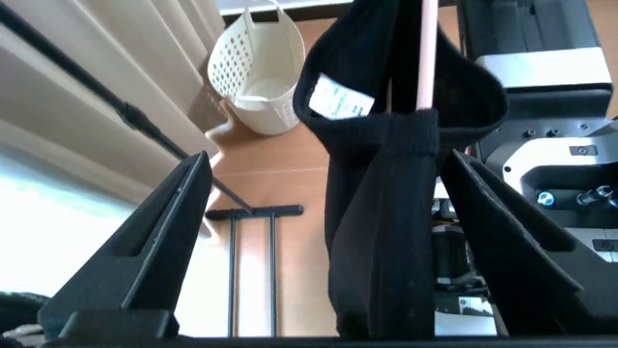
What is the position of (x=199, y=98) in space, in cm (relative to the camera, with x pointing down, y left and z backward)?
(-29.4, 40.8, -120.7)

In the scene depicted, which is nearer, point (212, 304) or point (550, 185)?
point (550, 185)

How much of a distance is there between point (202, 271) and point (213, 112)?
0.664 metres

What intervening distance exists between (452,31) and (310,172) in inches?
37.30

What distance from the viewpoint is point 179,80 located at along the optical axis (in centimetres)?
106.6

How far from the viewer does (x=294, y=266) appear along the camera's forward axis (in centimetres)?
126.2

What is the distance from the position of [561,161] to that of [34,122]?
81.7 cm

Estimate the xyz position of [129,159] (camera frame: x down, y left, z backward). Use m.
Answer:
(-0.039, 0.463, -0.826)

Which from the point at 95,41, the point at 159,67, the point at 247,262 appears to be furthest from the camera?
the point at 247,262

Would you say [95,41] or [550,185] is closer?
[550,185]

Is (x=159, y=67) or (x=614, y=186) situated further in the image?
(x=159, y=67)

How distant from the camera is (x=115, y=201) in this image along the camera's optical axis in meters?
0.762

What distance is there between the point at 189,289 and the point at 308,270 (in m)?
0.493

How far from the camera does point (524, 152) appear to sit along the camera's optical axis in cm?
37.0

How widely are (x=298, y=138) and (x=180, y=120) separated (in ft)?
1.804

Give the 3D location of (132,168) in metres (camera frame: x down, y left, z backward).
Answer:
(-0.017, 0.465, -0.844)

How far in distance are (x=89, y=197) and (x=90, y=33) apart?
1.204 feet

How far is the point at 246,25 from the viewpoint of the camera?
1.277m

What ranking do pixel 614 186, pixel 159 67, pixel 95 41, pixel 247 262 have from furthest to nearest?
pixel 247 262
pixel 159 67
pixel 95 41
pixel 614 186

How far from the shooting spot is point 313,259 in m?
1.258

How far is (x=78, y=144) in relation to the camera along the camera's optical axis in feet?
2.188

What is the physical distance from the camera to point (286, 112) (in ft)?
4.116

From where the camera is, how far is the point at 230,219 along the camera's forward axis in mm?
1353
